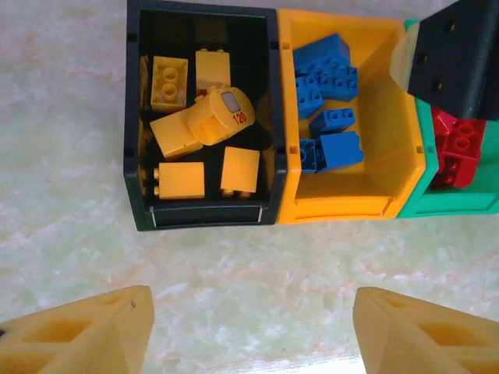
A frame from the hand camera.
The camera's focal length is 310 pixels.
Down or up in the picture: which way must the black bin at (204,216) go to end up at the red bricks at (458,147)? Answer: up
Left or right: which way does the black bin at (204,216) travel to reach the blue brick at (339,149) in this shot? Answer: right
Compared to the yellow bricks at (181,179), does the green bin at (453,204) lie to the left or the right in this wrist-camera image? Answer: right
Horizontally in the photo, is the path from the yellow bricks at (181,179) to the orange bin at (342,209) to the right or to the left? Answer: right
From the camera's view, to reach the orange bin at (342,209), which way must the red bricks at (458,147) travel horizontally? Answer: left
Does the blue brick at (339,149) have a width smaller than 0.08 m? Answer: yes
